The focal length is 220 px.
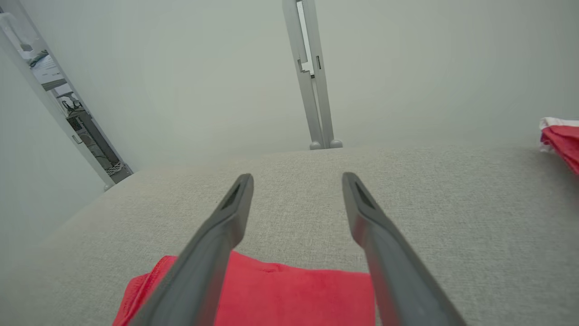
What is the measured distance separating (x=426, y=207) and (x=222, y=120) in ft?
2.378

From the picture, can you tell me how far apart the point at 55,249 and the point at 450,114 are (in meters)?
0.940

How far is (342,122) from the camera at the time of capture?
71.1cm

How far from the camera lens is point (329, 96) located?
67.7 centimetres

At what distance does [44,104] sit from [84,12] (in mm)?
347

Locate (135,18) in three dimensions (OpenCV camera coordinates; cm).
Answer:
(-49.2, -46.4, 69.6)

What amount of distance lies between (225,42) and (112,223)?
55.9cm

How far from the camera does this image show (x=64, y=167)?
30.15 inches

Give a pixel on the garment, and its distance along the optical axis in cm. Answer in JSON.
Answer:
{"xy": [280, 294], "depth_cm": 17.6}

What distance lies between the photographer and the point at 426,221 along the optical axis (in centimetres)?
24.0

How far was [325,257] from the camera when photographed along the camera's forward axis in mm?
232

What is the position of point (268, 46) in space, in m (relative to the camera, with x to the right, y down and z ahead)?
(-0.058, -0.334, 0.641)

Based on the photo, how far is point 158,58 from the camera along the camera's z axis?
0.753 metres

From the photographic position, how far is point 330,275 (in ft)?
0.611

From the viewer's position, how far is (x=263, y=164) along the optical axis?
0.441m

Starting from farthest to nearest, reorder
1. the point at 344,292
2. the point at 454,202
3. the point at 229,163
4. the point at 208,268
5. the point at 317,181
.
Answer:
the point at 229,163
the point at 317,181
the point at 454,202
the point at 344,292
the point at 208,268

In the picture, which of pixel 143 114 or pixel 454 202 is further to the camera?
pixel 143 114

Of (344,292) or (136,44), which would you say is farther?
(136,44)
